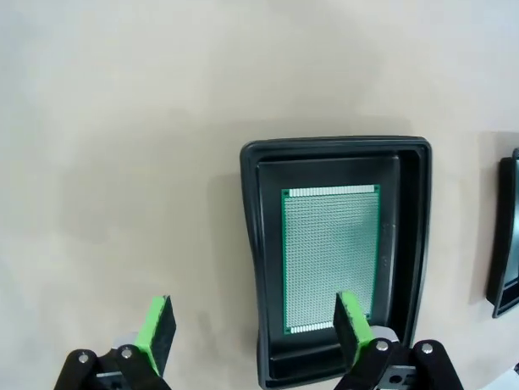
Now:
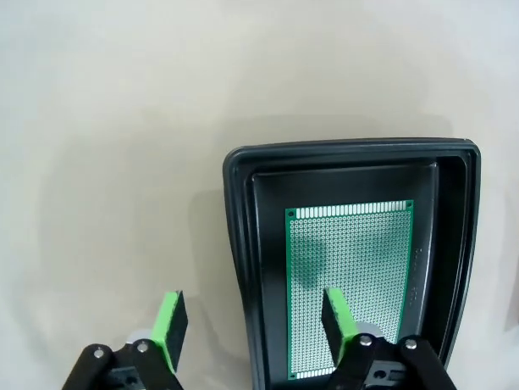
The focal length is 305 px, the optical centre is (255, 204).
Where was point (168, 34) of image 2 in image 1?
[192, 51]
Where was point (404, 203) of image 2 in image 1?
[372, 186]
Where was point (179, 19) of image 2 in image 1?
[201, 39]
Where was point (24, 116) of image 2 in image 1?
[63, 110]
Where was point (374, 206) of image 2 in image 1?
[349, 188]
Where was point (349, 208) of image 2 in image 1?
[329, 189]
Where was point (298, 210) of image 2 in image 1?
[291, 190]
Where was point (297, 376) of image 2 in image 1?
[291, 330]
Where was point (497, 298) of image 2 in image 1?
[458, 271]
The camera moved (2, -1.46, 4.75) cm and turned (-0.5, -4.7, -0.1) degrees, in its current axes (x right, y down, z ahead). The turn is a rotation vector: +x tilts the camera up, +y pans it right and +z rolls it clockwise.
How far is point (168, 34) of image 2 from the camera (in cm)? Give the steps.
Match in image 1: (192, 51)
Lens distortion: too large to triangulate
Estimated depth ≈ 14.4 cm
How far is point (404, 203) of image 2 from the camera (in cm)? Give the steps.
Match in image 1: (372, 186)
Lens distortion: too large to triangulate
Estimated depth ≈ 17.1 cm
